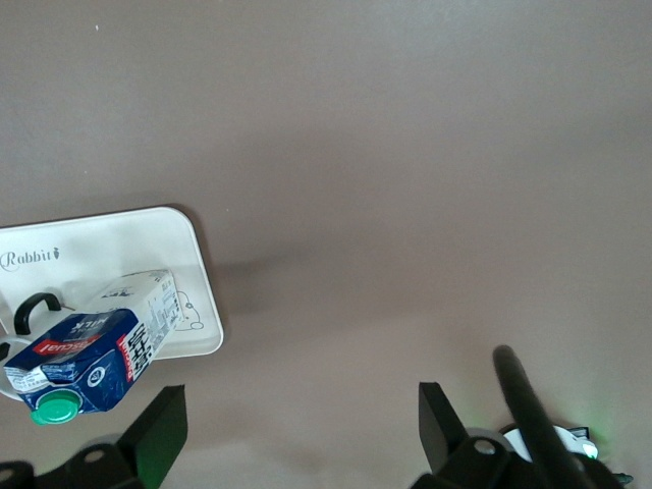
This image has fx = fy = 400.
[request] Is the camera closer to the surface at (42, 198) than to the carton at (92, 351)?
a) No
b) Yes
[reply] a
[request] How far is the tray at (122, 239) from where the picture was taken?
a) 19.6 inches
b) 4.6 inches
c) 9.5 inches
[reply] a
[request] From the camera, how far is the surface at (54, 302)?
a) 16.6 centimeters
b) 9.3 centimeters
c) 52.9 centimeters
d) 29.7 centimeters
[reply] c
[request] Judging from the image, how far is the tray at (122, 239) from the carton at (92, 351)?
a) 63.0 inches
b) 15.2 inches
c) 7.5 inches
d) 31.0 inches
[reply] c
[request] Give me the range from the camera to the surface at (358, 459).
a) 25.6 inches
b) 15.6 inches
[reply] a
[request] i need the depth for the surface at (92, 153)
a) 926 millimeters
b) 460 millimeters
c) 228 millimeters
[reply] b
